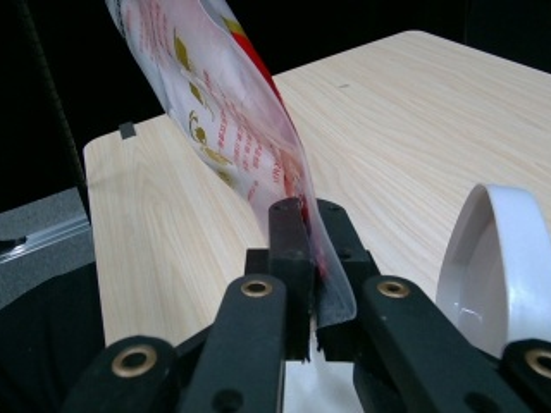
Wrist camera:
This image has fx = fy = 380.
Query: From the camera, how far is the pouch seen at (226, 112)? (in millimeters) A rough figure will do. Use a full sentence.
Result: Along the camera's viewing axis, the pouch seen at (226, 112) is 150 mm out.
